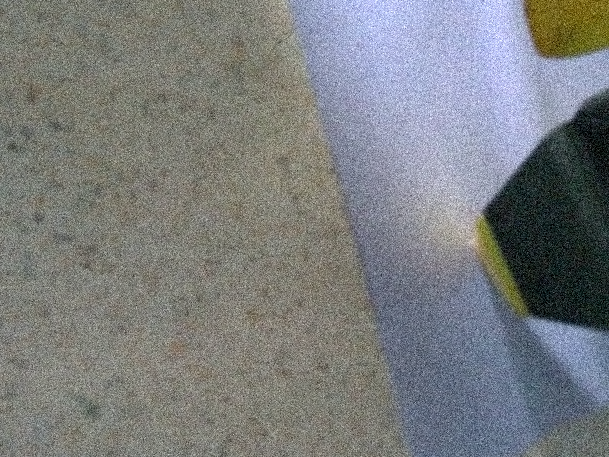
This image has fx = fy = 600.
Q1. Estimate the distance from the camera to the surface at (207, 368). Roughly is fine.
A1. approximately 0.16 m

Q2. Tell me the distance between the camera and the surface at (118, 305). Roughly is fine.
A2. approximately 0.14 m

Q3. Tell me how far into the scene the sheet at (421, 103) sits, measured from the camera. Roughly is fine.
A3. approximately 0.22 m

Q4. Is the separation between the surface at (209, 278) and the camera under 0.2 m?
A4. yep

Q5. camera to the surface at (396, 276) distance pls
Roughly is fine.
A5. approximately 0.20 m

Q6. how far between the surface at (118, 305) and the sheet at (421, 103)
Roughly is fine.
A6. approximately 0.13 m

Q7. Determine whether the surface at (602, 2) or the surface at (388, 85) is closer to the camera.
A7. the surface at (602, 2)

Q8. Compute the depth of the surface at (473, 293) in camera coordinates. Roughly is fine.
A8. approximately 0.23 m

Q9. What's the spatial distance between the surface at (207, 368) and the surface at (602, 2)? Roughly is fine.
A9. approximately 0.12 m

